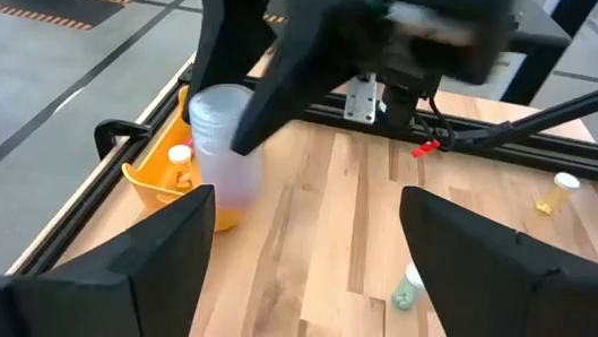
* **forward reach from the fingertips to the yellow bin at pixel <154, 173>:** 32.9 centimeters
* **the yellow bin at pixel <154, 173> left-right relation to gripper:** Left
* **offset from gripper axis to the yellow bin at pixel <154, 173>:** Left: 16.9 centimeters and down: 15.0 centimeters
